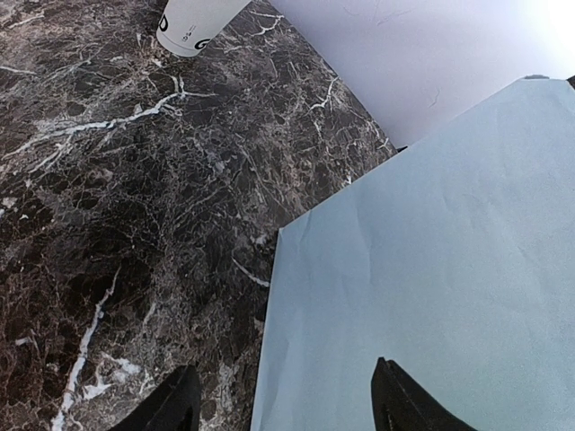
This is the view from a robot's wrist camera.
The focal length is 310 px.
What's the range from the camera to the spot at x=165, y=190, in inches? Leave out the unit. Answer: 9.5
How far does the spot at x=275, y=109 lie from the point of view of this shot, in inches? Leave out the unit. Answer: 15.2
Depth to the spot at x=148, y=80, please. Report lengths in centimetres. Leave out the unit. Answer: 26.8
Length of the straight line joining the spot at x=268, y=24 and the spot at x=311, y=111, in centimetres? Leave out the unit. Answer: 20.4
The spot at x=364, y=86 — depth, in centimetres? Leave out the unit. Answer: 64.4
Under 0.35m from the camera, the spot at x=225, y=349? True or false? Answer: true
